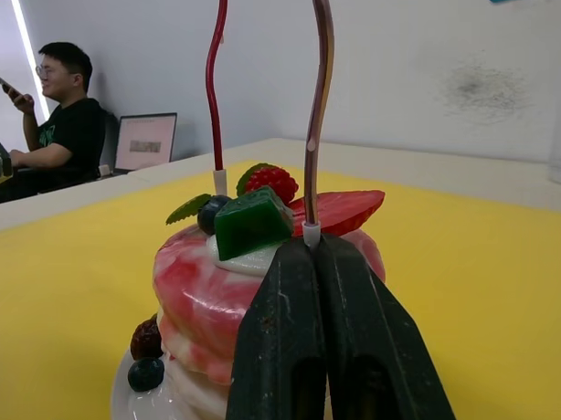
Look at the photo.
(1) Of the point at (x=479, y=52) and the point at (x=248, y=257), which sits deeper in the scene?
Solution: the point at (x=479, y=52)
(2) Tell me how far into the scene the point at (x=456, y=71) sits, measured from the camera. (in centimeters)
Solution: 58.7 cm
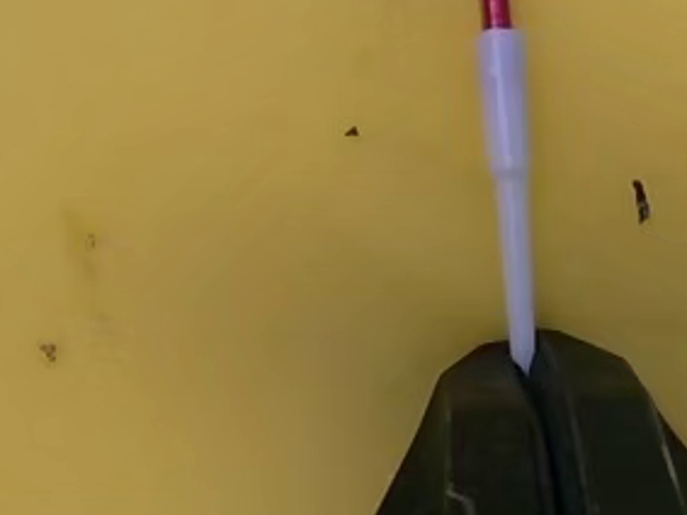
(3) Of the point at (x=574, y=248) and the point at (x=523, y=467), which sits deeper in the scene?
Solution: the point at (x=574, y=248)
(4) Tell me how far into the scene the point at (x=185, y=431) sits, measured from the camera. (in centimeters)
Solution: 10.2 cm
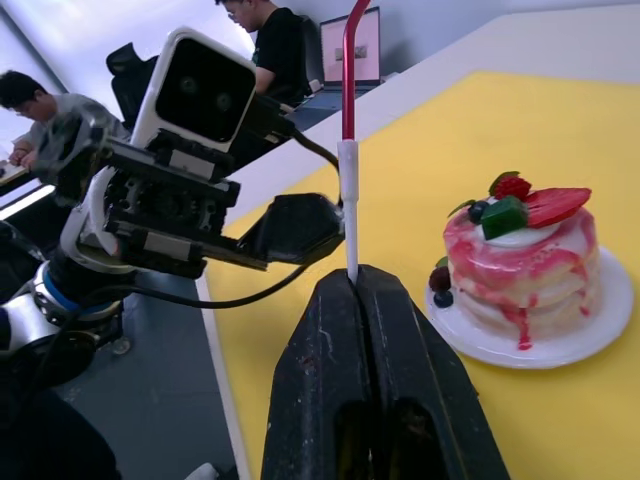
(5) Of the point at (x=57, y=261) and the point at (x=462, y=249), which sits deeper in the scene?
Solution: the point at (x=57, y=261)
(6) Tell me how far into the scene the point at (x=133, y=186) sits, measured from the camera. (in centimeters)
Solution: 16.4 cm
